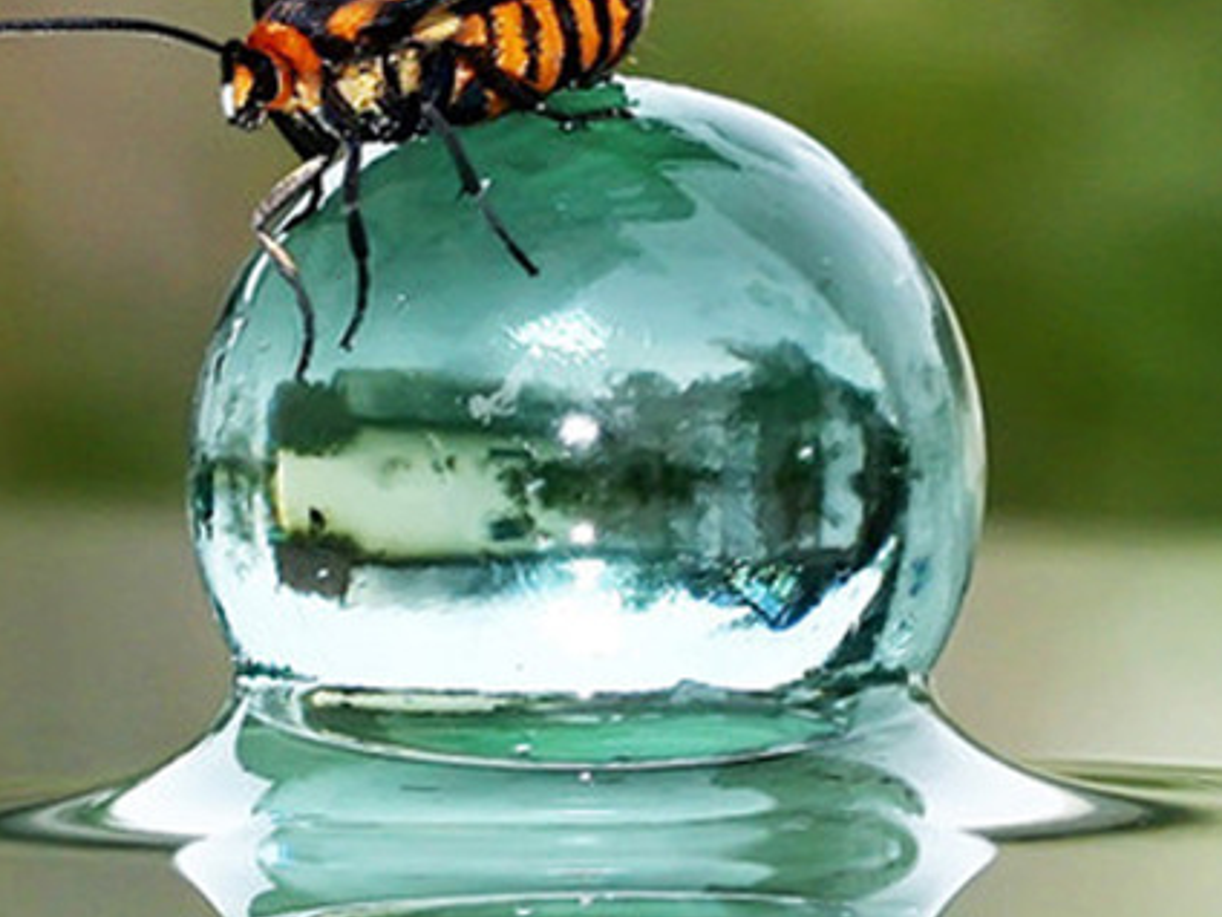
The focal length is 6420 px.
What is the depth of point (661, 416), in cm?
20.0
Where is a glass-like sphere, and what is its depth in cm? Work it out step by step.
Location: (592, 428)
Opposite edges: (197, 457), (972, 402)
Span in pixels = √((972 - 197)² + (457 - 402)²) = 777 px
Actual span ≈ 2.5 cm
Distance = focal length · actual span / span in pixels = 6420 · 2.5 / 777 = 20.7 cm
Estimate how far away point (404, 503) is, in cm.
20.1
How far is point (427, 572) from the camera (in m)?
0.201
